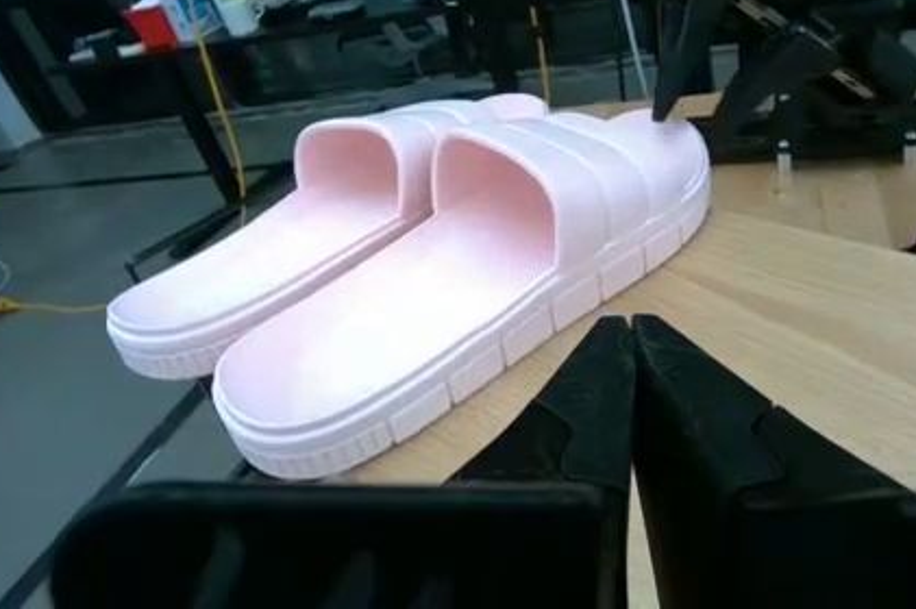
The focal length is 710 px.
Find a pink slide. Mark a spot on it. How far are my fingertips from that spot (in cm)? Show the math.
Where the fingertips would meet: pixel (630, 348), depth ≈ 11.0 cm
Pink slide: pixel (571, 192), depth ≈ 27.5 cm
Ahead = object depth - fingertip depth = 27.5 - 11.0 = 16.5 cm
Right of the fingertips ≈ -0.8 cm
Down from the fingertips ≈ -3.2 cm
Total distance = √(ahead² + right² + down²) = √(16.5² + (-0.8)² + (-3.2)²) = 16.8 cm
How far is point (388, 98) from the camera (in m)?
3.585
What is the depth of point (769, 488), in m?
0.057
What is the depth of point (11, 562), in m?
1.622
